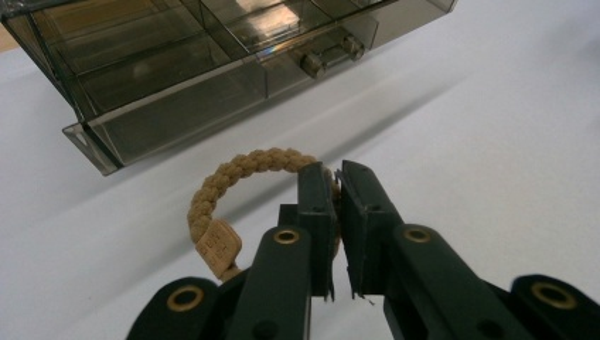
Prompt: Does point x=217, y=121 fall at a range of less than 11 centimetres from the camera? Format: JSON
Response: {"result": false}

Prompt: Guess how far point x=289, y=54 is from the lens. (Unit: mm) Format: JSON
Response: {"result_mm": 139}

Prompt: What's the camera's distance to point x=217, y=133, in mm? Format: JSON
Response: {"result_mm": 228}

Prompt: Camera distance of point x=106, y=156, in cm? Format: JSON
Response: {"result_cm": 11.9}

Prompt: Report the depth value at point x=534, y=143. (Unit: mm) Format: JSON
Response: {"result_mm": 237}

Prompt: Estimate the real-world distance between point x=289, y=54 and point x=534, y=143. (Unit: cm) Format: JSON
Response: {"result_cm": 21.3}

